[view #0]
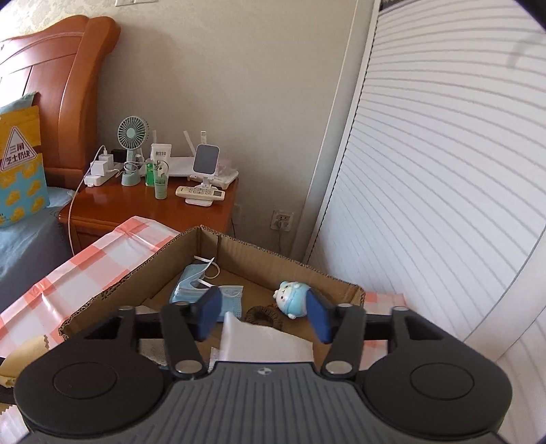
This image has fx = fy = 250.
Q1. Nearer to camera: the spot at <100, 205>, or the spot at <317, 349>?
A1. The spot at <317, 349>

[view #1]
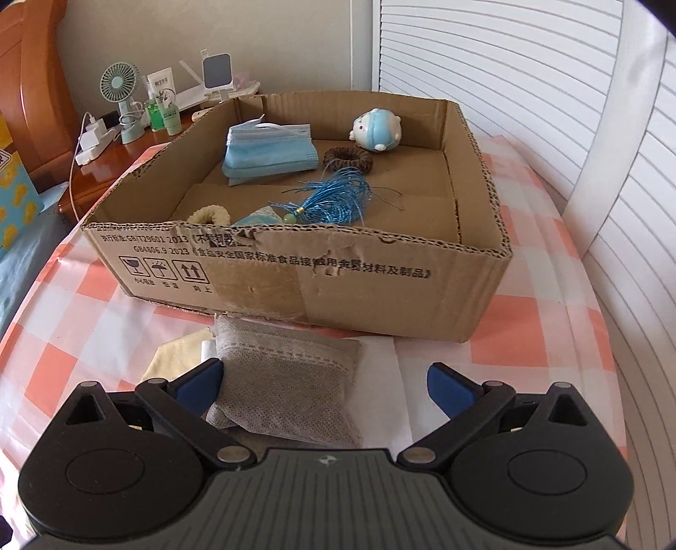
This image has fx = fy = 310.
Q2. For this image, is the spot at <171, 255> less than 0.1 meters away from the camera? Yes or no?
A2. No

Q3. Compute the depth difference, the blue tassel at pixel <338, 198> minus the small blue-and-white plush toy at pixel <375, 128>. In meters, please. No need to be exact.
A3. About -0.05 meters

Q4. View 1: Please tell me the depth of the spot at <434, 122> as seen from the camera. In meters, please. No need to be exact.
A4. About 0.29 meters

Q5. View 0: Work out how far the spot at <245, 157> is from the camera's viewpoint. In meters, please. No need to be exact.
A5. About 0.88 meters

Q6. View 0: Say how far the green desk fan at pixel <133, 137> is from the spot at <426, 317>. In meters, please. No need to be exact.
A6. About 0.83 meters

